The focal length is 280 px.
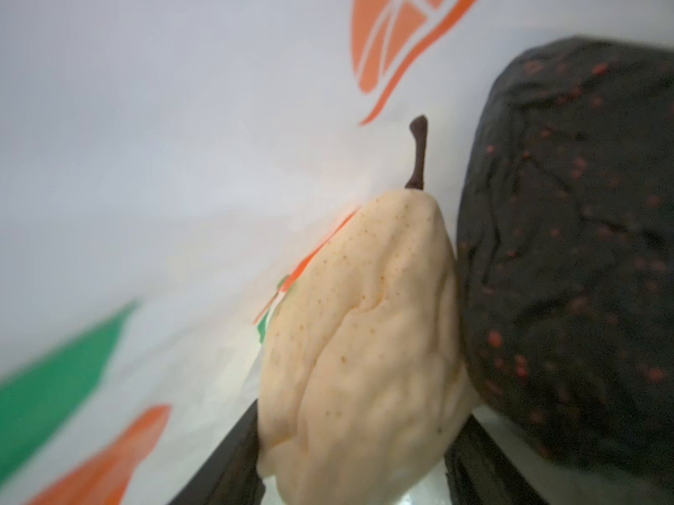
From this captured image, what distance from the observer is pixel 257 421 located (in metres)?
0.08

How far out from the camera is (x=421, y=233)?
2.88 inches

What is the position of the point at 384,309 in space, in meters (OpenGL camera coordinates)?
(0.011, -0.012, -0.066)

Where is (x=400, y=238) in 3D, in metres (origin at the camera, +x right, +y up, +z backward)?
(0.017, 0.003, -0.073)

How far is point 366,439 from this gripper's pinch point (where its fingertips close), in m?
0.04

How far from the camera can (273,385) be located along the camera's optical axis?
0.07 metres

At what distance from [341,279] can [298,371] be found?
0.075ft

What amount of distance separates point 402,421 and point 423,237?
41 mm

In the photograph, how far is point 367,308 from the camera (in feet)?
0.22

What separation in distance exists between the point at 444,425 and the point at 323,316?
37 millimetres

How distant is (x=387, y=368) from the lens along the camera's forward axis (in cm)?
6.2

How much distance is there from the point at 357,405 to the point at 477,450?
0.03 m

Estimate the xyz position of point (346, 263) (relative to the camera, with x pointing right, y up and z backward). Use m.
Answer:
(0.003, -0.003, -0.071)

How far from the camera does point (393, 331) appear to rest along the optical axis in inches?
2.53

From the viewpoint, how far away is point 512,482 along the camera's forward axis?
0.06 meters

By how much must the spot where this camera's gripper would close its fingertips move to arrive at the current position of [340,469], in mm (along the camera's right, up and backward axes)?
(-5, 7, 34)

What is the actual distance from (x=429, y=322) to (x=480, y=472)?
1.34 inches

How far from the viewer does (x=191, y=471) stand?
14.8cm

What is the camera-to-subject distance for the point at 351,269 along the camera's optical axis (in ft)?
0.23
